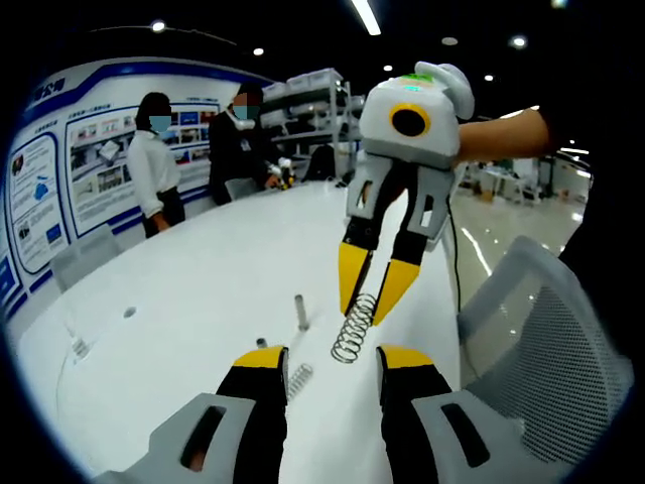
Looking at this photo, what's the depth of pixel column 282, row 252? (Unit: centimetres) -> Roughly 53.7 cm.
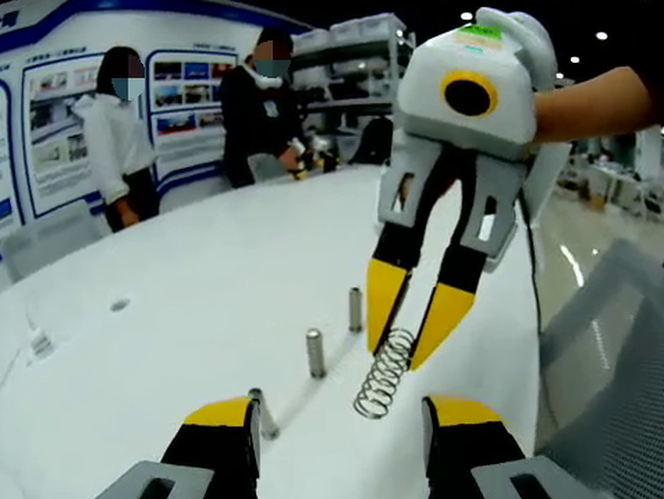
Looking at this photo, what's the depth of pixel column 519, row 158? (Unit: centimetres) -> Roughly 13.8 cm.
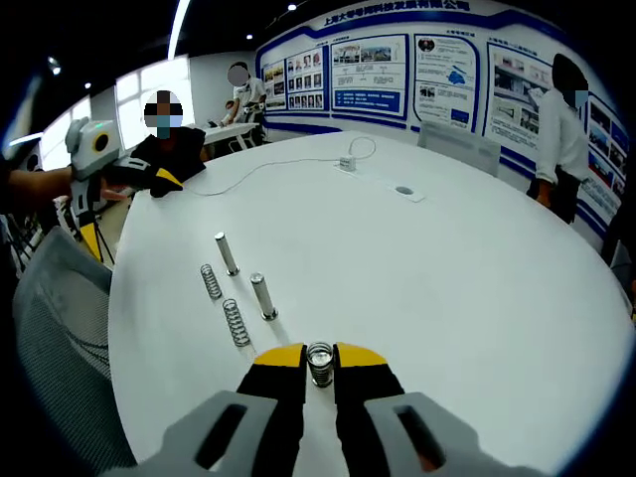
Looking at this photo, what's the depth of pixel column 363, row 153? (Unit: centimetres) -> Roughly 67.1 cm.
